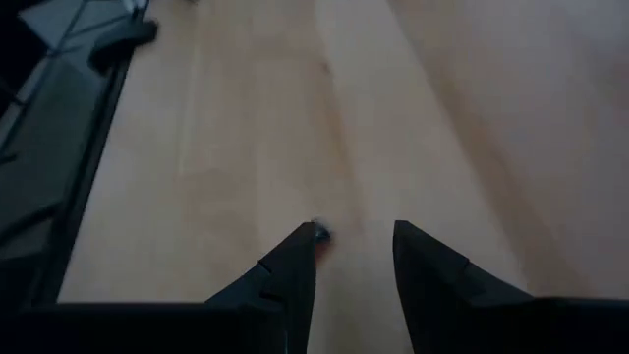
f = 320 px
am i right that the spot at pixel <81, 42> is further from camera than the spot at pixel <398, 257>
(Y/N)
Y
What is the distance between the camera and the spot at pixel <543, 209>? Roughly is fine. Write numbers in words.
One hundred twelve millimetres
how far behind the spot at pixel <589, 100>, depth-wise, is the spot at pixel <163, 135>? Roughly is fine. Write numbers in words.
Sixty millimetres
The spot at pixel <177, 230> and the spot at pixel <213, 95>: which of them is farther from the lens?
The spot at pixel <213, 95>
how far the spot at pixel <163, 135> from the spot at pixel <398, 257>
Roughly is fine. Write numbers in words.
One hundred fifty-seven millimetres
